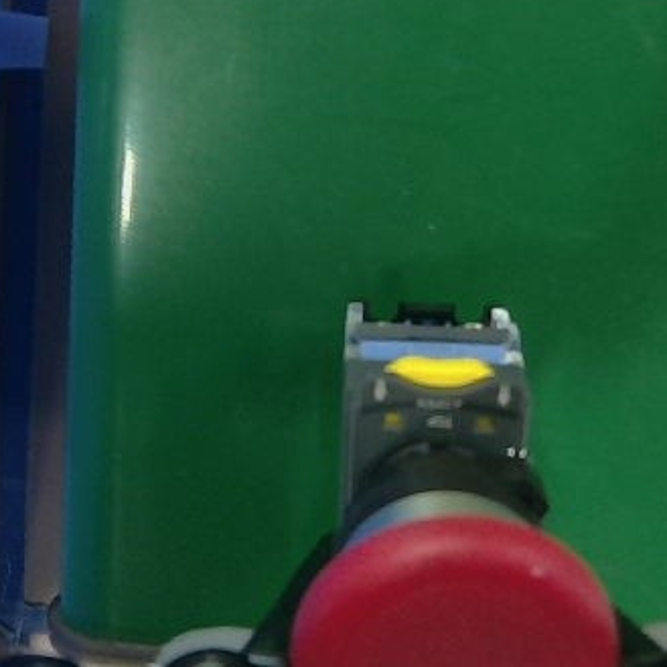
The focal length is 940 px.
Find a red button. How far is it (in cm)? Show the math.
Location: (463, 621)
Opposite edges: (297, 624), (615, 624)
Apparent size = 615 − 297 = 318 px
True size ≈ 3.8 cm
Depth = focal length × true size ÷ apparent size = 940 × 3.8 ÷ 318 = 11.2 cm
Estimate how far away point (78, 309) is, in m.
0.195
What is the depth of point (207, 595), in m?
0.134
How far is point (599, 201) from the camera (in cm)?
18.7
